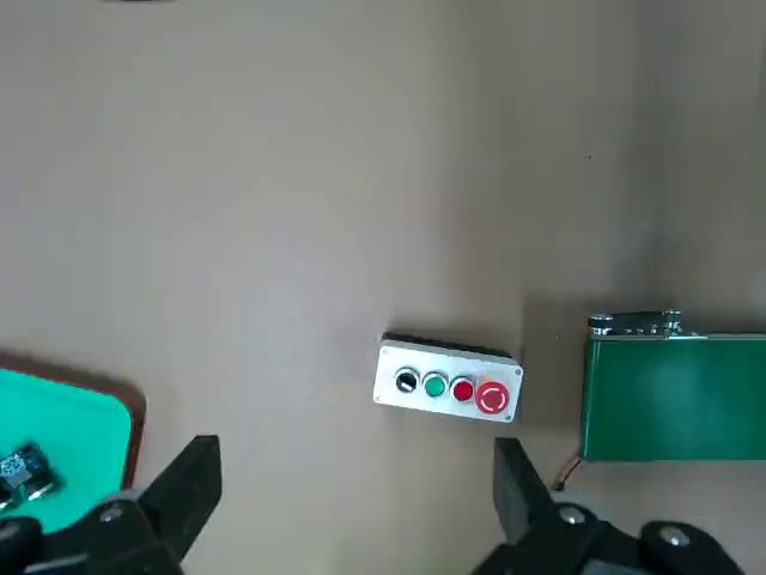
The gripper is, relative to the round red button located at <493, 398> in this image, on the left.
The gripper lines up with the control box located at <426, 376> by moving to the right.
